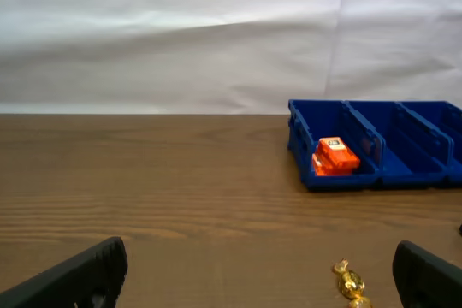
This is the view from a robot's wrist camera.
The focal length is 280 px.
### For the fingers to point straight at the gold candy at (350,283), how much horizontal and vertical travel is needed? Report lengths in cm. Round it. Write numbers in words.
Eight centimetres to the right and fifteen centimetres down

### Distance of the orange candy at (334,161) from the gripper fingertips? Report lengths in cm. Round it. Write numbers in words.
Thirty-one centimetres

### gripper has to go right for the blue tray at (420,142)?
Yes

